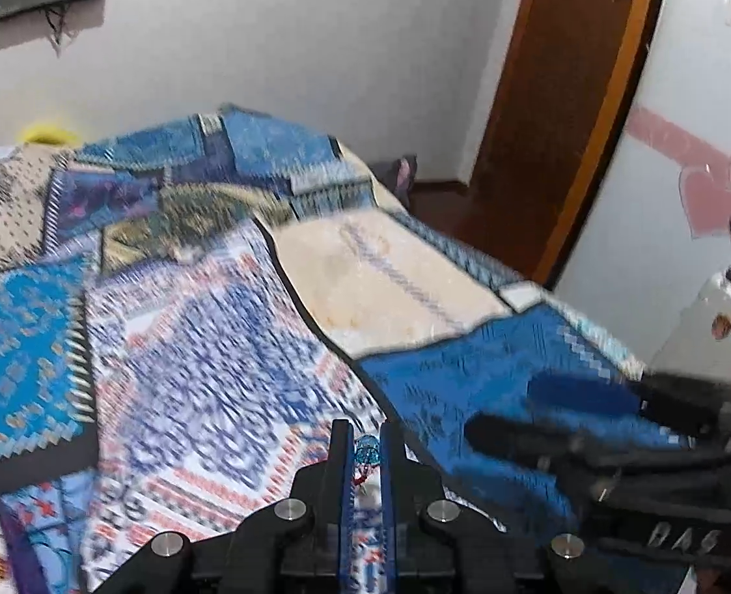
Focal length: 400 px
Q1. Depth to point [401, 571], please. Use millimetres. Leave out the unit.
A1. 60

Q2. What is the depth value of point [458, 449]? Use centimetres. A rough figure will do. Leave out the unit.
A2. 18

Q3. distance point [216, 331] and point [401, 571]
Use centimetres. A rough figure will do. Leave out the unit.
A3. 18

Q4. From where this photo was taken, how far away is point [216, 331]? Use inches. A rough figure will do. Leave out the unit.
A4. 9

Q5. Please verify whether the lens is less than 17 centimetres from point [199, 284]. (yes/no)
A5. No.

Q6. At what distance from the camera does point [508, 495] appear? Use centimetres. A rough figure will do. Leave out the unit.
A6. 15

